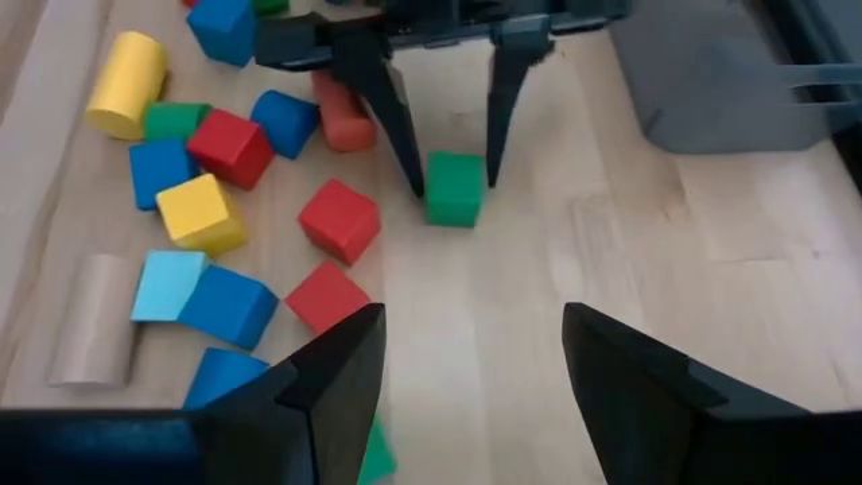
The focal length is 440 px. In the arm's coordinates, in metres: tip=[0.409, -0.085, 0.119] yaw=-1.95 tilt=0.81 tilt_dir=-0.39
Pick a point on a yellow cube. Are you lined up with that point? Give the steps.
Yellow cube: pixel (198, 210)
Where the gripper would land if it went straight down: (454, 387)
Gap right in the image ≈ -0.129 m
Gap up in the image ≈ 0.081 m
Image right, in the arm's axes = (cos(yaw), sin(yaw)) = (cos(-1.95), sin(-1.95)) = (-0.370, -0.929)
Image up, in the arm's axes = (-sin(yaw), cos(yaw)) = (0.929, -0.370)
Move = gap right × image right + gap up × image up = -0.129 × (-0.370, -0.929) + 0.081 × (0.929, -0.370) = (0.123, 0.090) m
New position = tip + move = (0.409, -0.085) + (0.123, 0.090) = (0.532, 0.005) m
Distance to move = √(0.123² + 0.090²) = 0.152 m
Lined up (within 0.02 m)? 0.152 ≥ 0.02, so no
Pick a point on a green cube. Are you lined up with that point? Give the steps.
Green cube: pixel (455, 170)
Where the gripper would land if it went straight down: (454, 387)
Gap right in the image ≈ 0.001 m
Gap up in the image ≈ 0.107 m
Image right, in the arm's axes = (cos(yaw), sin(yaw)) = (cos(-1.95), sin(-1.95)) = (-0.370, -0.929)
Image up, in the arm's axes = (-sin(yaw), cos(yaw)) = (0.929, -0.370)
Move = gap right × image right + gap up × image up = 0.001 × (-0.370, -0.929) + 0.107 × (0.929, -0.370) = (0.099, -0.041) m
New position = tip + move = (0.409, -0.085) + (0.099, -0.041) = (0.508, -0.126) m
Distance to move = √(0.099² + (-0.041)²) = 0.107 m
Lined up (within 0.02 m)? 0.107 ≥ 0.02, so no
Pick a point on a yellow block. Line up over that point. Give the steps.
Yellow block: pixel (132, 74)
Where the gripper would land if it went straight down: (454, 387)
Gap right in the image ≈ -0.189 m
Gap up in the image ≈ 0.172 m
Image right, in the arm's axes = (cos(yaw), sin(yaw)) = (cos(-1.95), sin(-1.95)) = (-0.370, -0.929)
Image up, in the arm's axes = (-sin(yaw), cos(yaw)) = (0.929, -0.370)
Move = gap right × image right + gap up × image up = -0.189 × (-0.370, -0.929) + 0.172 × (0.929, -0.370) = (0.230, 0.112) m
New position = tip + move = (0.409, -0.085) + (0.230, 0.112) = (0.639, 0.027) m
Distance to move = √(0.230² + 0.112²) = 0.256 m
Lined up already (within 0.02 m)? 0.256 ≥ 0.02, so no
